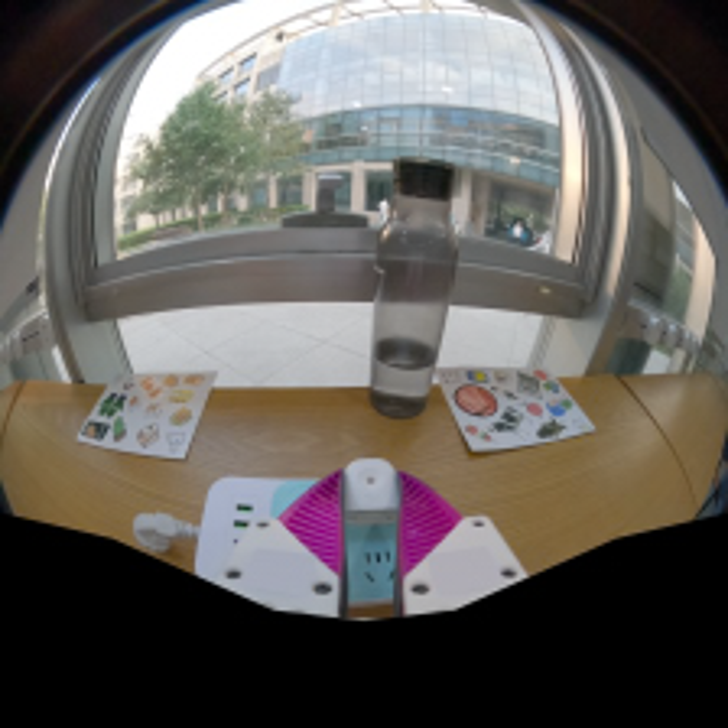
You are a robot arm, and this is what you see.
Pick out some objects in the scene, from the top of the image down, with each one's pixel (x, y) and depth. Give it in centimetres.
1. clear water bottle: [417, 255]; 21.0 cm
2. sticker sheet: [495, 407]; 31.5 cm
3. sticker sheet: [141, 414]; 26.5 cm
4. white power plug: [372, 489]; 13.6 cm
5. white power strip: [232, 505]; 16.9 cm

